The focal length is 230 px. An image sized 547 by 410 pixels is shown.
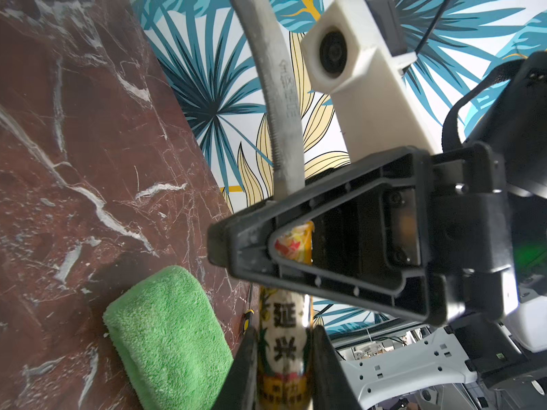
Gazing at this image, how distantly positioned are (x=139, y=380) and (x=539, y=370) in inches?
15.19

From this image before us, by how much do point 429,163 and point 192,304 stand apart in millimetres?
229

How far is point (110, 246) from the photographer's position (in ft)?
0.799

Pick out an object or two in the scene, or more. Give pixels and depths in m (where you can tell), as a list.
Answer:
- grey blade (282,106)
- green rag (167,337): 0.206 m

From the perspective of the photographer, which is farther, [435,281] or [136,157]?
[136,157]

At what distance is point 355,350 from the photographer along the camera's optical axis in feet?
2.331

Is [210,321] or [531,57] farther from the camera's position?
[210,321]

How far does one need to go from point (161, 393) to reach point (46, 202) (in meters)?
0.178

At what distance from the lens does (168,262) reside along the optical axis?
1.029 ft

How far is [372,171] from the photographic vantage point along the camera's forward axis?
0.300ft

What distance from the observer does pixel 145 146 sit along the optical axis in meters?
0.348

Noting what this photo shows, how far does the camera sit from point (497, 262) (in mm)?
78

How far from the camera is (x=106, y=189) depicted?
260mm

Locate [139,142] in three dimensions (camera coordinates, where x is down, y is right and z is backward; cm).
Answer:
(-8.3, -18.9, -33.6)

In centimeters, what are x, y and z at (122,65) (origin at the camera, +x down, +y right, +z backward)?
(-19.8, -22.6, -35.8)

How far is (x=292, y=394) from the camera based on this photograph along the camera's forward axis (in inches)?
2.59

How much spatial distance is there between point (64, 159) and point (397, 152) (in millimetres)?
284

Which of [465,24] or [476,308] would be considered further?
[465,24]
